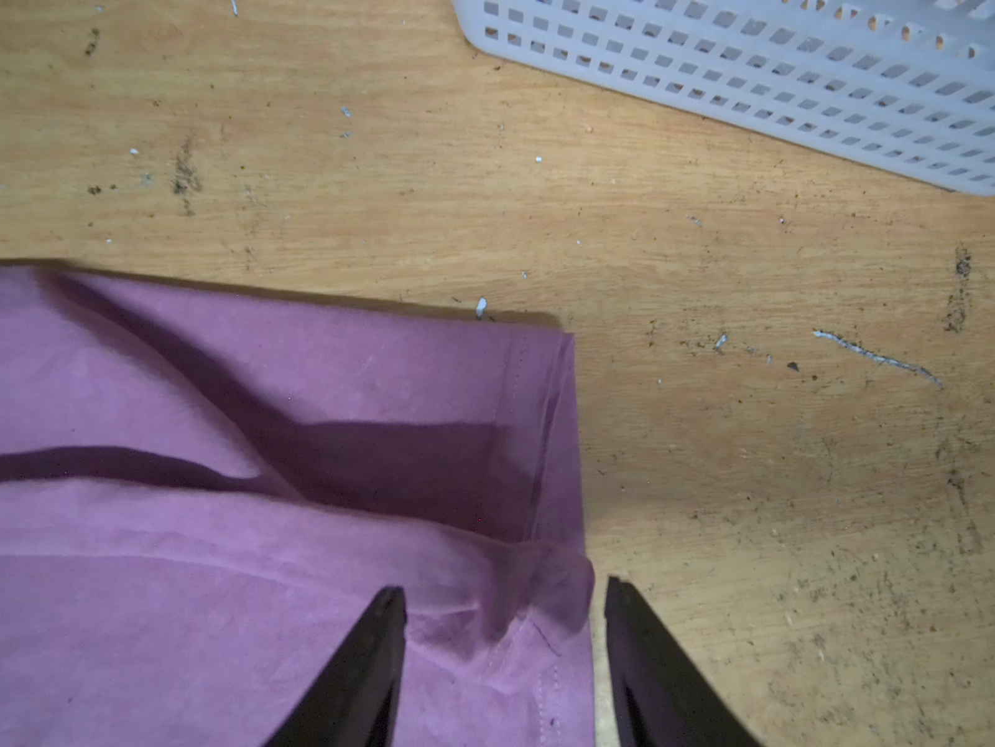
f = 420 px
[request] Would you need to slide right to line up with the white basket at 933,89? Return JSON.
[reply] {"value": true}
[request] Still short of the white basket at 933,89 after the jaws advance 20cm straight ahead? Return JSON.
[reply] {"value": false}
